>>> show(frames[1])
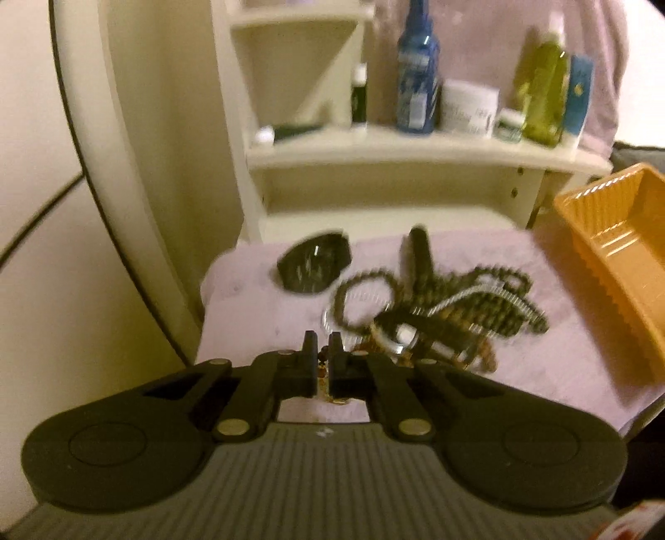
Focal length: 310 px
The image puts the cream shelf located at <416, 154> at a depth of 27 cm.
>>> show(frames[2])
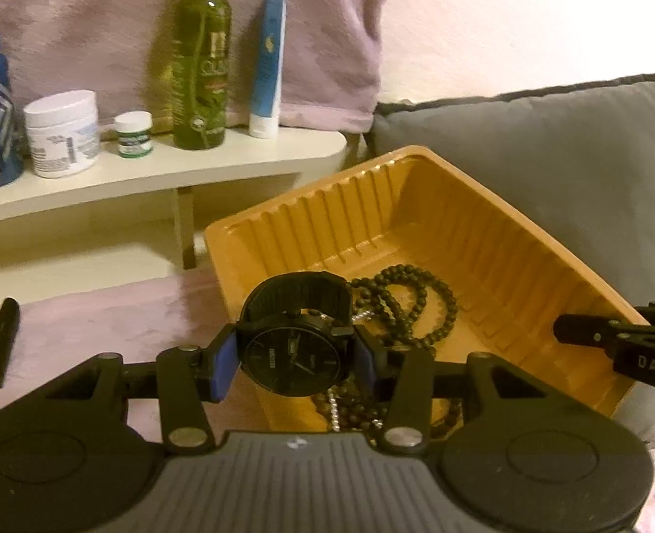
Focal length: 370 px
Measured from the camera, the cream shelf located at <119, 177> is 24 cm away.
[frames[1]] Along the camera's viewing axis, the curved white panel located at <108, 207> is 32 cm out.
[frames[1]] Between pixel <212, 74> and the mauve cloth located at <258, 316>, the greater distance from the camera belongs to pixel <212, 74>.
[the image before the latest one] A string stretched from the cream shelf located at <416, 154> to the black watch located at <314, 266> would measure 14 cm.
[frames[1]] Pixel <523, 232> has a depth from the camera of 31 cm.
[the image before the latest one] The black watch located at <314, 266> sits 25 cm from the camera.
